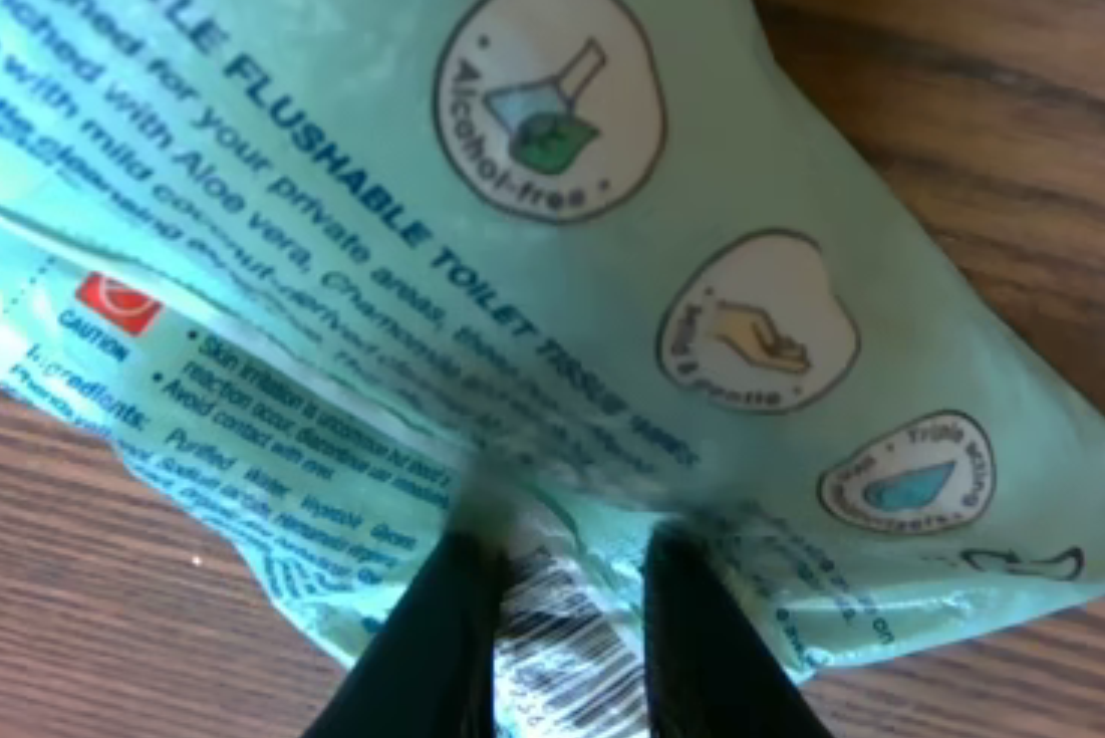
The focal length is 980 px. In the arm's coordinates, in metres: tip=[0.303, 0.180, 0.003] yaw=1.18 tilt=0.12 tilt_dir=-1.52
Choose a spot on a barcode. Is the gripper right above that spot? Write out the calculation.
Barcode: at (567, 658)
Where the gripper would land: (594, 588)
Error right in the image ~ -0.003 m
Error up in the image ~ -0.011 m
Image right, in the arm's axes = (cos(yaw), sin(yaw)) = (cos(1.18), sin(1.18)) = (0.381, 0.925)
Image up, in the arm's axes = (-sin(yaw), cos(yaw)) = (-0.925, 0.381)
Move = error right * image right + error up * image up = -0.003 * (0.381, 0.925) + (-0.011) * (-0.925, 0.381) = (0.009, -0.007) m
New position = tip + move = (0.303, 0.180) + (0.009, -0.007) = (0.312, 0.173) m
Distance to move = sqrt(0.009**2 + (-0.007)**2) = 0.011 m
Lined up (within 0.02 m)? 0.011 < 0.02, so yes
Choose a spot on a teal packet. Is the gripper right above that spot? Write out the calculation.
Teal packet: at (206, 49)
Where the gripper would land: (594, 588)
Error right in the image ~ -0.019 m
Error up in the image ~ 0.058 m
Image right, in the arm's axes = (cos(yaw), sin(yaw)) = (cos(1.18), sin(1.18)) = (0.381, 0.925)
Image up, in the arm's axes = (-sin(yaw), cos(yaw)) = (-0.925, 0.381)
Move = error right * image right + error up * image up = -0.019 * (0.381, 0.925) + 0.058 * (-0.925, 0.381) = (-0.061, 0.005) m
New position = tip + move = (0.303, 0.180) + (-0.061, 0.005) = (0.242, 0.185) m
Distance to move = sqrt((-0.061)**2 + 0.005**2) = 0.061 m
Lined up (within 0.02 m)? 0.061 >= 0.02, so no
